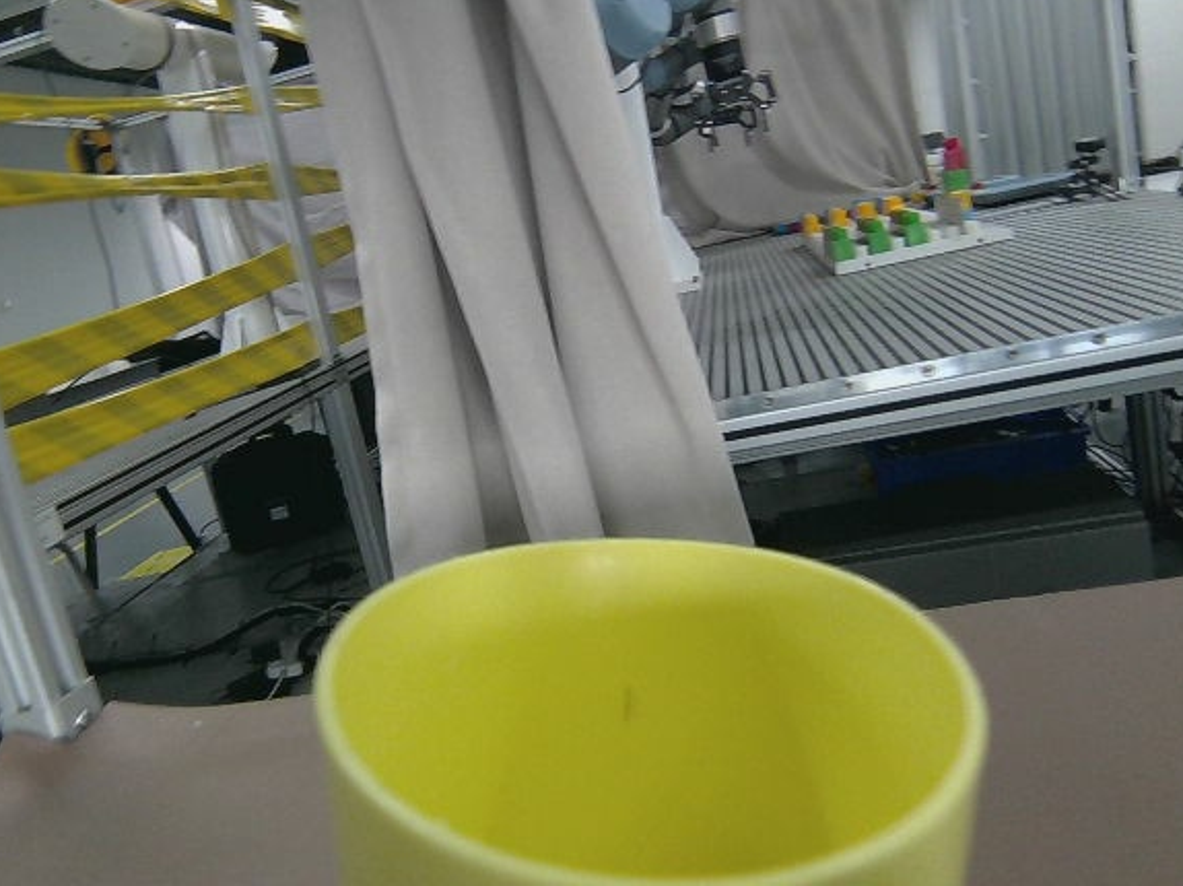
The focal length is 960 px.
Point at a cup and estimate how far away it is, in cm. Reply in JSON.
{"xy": [592, 711], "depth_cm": 16.8}
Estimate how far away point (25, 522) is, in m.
0.466
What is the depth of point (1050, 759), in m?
0.306
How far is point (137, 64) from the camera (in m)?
2.052
